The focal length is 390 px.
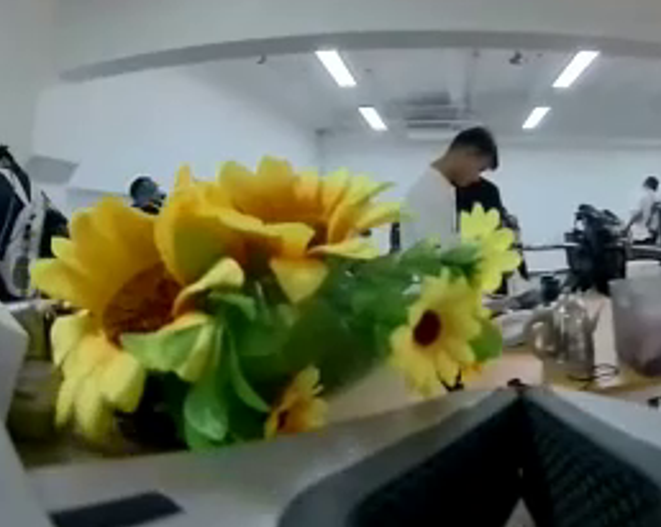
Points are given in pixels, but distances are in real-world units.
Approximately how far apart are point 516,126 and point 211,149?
387.7cm

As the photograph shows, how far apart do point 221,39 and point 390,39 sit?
0.905 metres

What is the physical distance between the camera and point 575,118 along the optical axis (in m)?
4.502

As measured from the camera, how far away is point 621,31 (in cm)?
138.8

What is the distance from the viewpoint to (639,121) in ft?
13.708

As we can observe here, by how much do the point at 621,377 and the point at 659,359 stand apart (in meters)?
0.114

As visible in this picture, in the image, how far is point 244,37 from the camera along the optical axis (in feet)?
6.480

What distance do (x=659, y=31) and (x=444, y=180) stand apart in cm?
150.9

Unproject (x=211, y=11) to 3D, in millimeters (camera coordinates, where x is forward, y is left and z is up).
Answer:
(2026, 756, 1300)

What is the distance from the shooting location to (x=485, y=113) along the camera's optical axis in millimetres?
4931

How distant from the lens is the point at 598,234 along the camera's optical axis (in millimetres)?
1978

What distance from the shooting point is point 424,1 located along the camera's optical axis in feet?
5.525

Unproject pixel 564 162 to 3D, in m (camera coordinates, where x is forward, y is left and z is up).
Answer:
(4.633, -3.170, 1.386)

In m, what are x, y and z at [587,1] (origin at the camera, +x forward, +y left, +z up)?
(1.423, -1.214, 1.385)

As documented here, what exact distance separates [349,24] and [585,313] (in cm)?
173.8

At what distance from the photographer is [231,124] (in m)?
4.653

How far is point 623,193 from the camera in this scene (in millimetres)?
4458

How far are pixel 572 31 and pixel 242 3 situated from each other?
1781 mm
